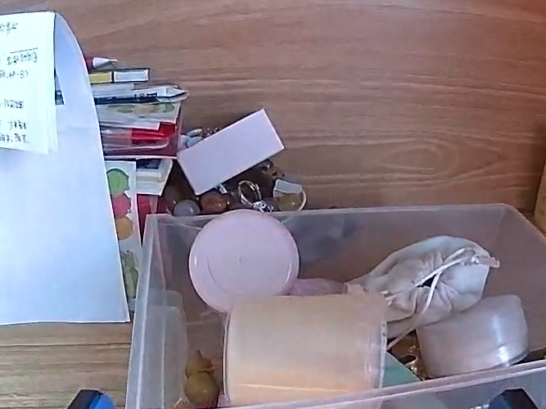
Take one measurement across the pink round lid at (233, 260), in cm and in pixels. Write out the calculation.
Real size ≈ 6.2 cm
Edge pixels: (189, 274), (295, 241)
Apparent size = √((295 − 189)² + (274 − 241)²) = 111 px
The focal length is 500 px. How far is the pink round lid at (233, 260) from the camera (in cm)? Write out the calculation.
Depth = focal length × real size ÷ apparent size = 500 × 6.2 ÷ 111 = 27.9 cm
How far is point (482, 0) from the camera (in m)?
0.385
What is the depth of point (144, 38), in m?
0.358
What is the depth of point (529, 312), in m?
0.324
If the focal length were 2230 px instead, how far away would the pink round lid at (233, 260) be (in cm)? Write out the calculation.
Depth = focal length × real size ÷ apparent size = 2230 × 6.2 ÷ 111 = 124.6 cm
